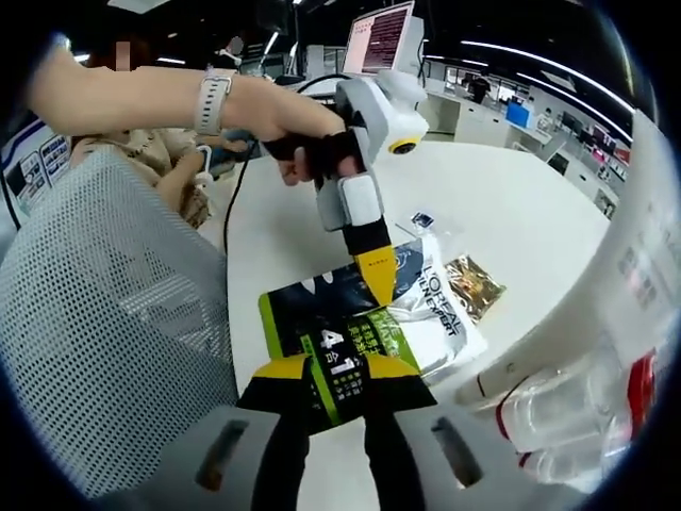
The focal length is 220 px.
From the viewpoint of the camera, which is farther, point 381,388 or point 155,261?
point 155,261

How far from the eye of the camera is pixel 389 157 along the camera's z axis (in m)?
0.402

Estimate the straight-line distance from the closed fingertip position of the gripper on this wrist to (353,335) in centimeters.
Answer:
1.9

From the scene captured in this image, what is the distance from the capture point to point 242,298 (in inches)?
7.18

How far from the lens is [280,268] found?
0.207 m

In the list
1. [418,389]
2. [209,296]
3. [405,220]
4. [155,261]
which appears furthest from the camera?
[405,220]

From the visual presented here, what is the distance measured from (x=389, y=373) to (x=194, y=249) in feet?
0.648

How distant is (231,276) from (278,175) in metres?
0.211

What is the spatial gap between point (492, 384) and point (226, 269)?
24.5 centimetres

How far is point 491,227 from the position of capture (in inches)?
10.03

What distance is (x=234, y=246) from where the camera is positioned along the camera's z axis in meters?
0.228

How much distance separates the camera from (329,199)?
0.152m

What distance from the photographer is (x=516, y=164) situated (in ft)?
1.572

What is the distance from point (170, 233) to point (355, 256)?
162mm

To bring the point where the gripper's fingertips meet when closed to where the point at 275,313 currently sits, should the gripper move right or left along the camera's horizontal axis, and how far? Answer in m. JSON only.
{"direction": "left", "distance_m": 0.057}

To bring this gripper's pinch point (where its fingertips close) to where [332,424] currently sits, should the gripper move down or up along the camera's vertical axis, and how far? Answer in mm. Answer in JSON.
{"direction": "down", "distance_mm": 50}

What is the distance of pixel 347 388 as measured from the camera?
124 millimetres

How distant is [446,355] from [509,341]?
0.070 metres

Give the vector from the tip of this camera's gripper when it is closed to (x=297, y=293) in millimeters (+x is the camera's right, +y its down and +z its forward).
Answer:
(-41, -28, 33)

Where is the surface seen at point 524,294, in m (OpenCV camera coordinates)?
(0.200, 0.041, 0.178)

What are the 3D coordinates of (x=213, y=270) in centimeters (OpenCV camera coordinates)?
(-12.5, 1.5, 19.9)

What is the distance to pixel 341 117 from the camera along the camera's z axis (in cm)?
15.5

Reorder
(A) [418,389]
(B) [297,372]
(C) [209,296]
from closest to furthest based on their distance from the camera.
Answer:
(A) [418,389] < (B) [297,372] < (C) [209,296]

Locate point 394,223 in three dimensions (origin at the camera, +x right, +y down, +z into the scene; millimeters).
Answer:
(65, -38, 254)

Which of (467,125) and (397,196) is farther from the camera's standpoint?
(467,125)

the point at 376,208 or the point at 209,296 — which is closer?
the point at 376,208

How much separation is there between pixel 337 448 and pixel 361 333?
8.3 cm
